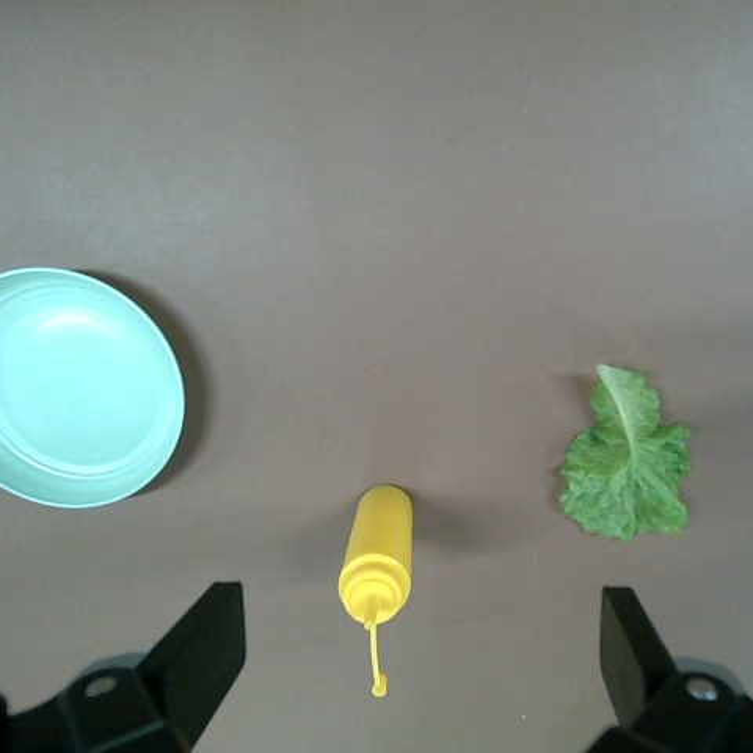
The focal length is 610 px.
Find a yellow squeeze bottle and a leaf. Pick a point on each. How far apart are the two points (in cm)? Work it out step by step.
Yellow squeeze bottle: pixel (375, 579), depth ≈ 39.1 cm
Leaf: pixel (626, 466), depth ≈ 50.7 cm
Offset in the image plane ≈ 20.0 cm
Depth offset = 50.7 - 39.1 = 11.6 cm
Straight-line distance = sqrt(offset in the image plane^2 + depth offset^2) = sqrt(20.0^2 + 11.6^2) = 23.1 cm
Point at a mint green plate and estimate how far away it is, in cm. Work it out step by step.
Location: (72, 377)
Edges: (73, 272), (73, 507)
Size in the image = 507 - 272 = 235 px
Real size ≈ 19.6 cm
Depth = focal length * real size / size in the image = 610 * 19.6 / 235 = 50.9 cm
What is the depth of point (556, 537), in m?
0.547
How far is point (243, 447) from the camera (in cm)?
52.2
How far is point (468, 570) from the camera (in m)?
0.552
